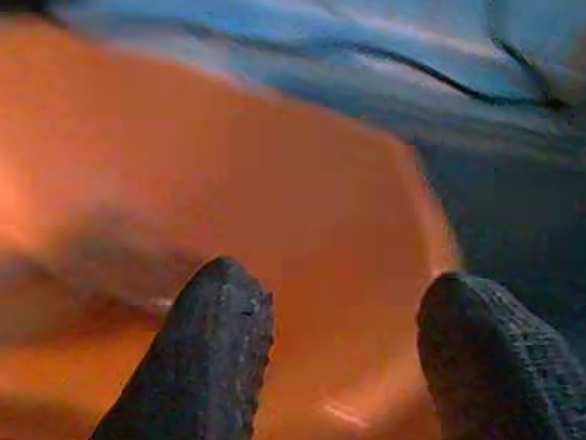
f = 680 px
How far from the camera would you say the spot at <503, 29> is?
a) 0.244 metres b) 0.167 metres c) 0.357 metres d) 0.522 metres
d)
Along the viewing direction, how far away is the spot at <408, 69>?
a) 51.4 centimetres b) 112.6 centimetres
a)
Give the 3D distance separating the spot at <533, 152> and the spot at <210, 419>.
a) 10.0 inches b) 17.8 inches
b)
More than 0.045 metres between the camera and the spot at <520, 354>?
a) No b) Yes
b)
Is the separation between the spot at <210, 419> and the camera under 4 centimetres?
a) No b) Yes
a)
